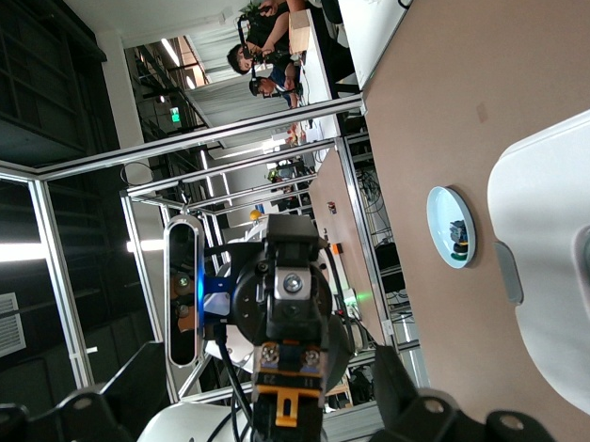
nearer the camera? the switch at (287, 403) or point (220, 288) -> The switch at (287, 403).
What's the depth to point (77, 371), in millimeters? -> About 1216 millimeters.
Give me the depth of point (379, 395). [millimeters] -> About 135 millimeters.
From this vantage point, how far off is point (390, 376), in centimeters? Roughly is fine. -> About 12 centimeters.
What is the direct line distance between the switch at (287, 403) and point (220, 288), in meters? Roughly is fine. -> About 0.12 meters.
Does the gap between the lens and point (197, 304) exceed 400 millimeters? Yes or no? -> No.
